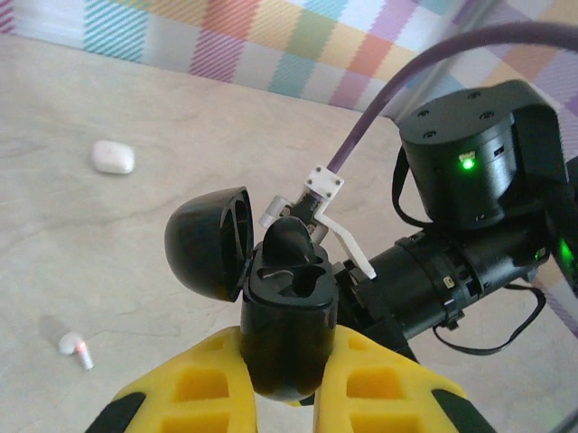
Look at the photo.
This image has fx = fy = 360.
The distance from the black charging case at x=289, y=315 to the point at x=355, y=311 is 15 centimeters.
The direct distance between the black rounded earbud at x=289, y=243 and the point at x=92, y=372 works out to 26 centimeters.
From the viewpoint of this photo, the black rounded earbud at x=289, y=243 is 9 centimeters away.
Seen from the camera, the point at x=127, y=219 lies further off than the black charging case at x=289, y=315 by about 32 centimeters.
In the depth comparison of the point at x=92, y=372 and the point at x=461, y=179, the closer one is the point at x=461, y=179.
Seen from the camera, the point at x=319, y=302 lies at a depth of 7 centimeters.
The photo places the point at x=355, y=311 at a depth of 21 centimeters.
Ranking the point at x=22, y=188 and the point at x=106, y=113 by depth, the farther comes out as the point at x=106, y=113.
